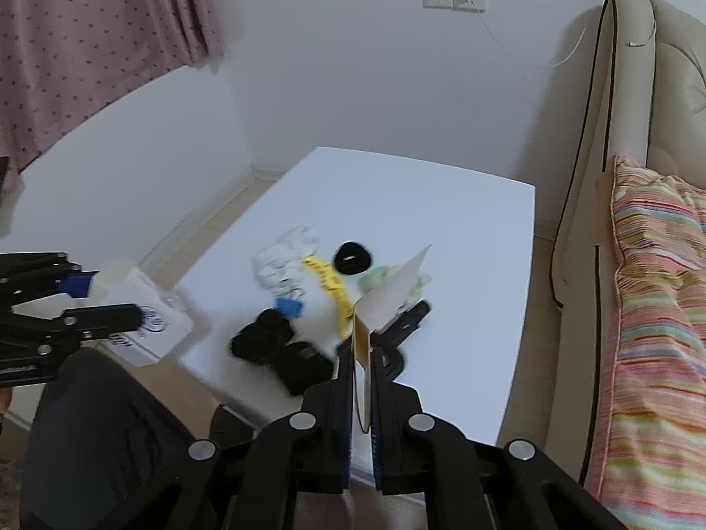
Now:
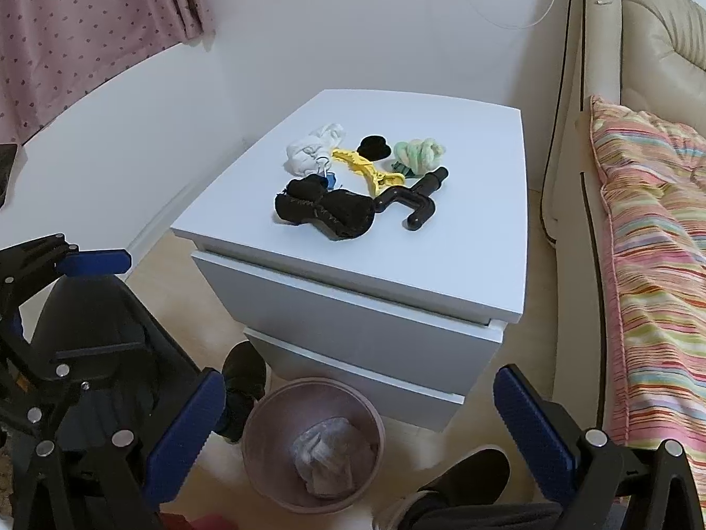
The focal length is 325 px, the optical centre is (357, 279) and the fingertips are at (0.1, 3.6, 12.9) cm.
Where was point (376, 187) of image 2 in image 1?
[343, 326]
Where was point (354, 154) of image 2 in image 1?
[328, 268]
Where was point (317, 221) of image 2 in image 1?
[275, 370]
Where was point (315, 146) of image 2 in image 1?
[283, 260]
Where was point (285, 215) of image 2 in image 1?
[241, 356]
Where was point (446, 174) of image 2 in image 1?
[427, 310]
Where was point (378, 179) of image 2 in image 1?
[347, 315]
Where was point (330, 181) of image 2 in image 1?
[296, 308]
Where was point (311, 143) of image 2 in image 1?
[279, 256]
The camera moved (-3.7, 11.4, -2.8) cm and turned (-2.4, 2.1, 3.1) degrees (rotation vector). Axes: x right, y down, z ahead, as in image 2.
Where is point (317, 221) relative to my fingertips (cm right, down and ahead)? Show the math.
In image 1: (275, 370)
Lens distortion: small
With the camera's turn undone = (275, 370) rotated by (2.4, -2.1, -3.1) degrees = (268, 361)
Disparity in y = 361 - 221 = 140 px
Pixels from centre = 361 - 279 = 82 px
Depth = (focal length × move down - pixels from centre × move ahead) / disparity = (325 × 11.4 - 82 × (-2.8)) / 140 = (3705 - (-229.6)) / 140 = 3934.6 / 140 = 28.1 cm
Right of the camera = (x - centre x) × depth / focal length = (317 - 357) × 28.1 / 325 = -3.5 cm
Down from the camera = (y - centre y) × depth / focal length = (221 - 279) × 28.1 / 325 = -5.0 cm
Offset = (right, down, depth) - fingertips = (-3.5, -5.0, 28.1) - (0.1, 3.6, 12.9) = (-3.6, -8.6, 15.2) cm
Would the fingertips close on that exact spot? no
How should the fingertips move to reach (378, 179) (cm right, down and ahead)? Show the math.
In image 1: (347, 315)
Lens distortion: small
With the camera's turn undone = (347, 315) rotated by (2.4, -2.1, -3.1) degrees = (337, 302)
Disparity in y = 302 - 179 = 123 px
Pixels from centre = 302 - 279 = 23 px
Depth = (focal length × move down - pixels from centre × move ahead) / disparity = (325 × 11.4 - 23 × (-2.8)) / 123 = (3705 - (-64.4)) / 123 = 3769.4 / 123 = 30.6 cm
Right of the camera ≈ 2.1 cm
Down from the camera ≈ -9.8 cm
Offset = (right, down, depth) - fingertips = (2.1, -9.8, 30.6) - (0.1, 3.6, 12.9) = (2.0, -13.4, 17.7) cm
Would the fingertips close on that exact spot? no
